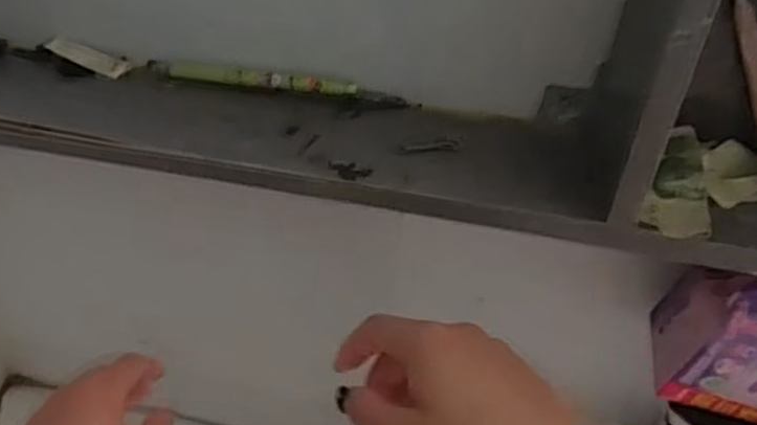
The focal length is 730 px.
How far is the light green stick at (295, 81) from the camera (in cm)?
47.5
